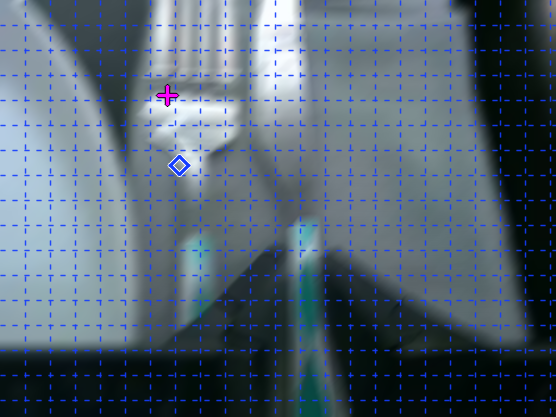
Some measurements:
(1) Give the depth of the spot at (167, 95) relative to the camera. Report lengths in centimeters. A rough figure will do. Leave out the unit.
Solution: 12
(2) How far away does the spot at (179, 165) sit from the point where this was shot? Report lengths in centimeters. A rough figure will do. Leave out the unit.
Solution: 12
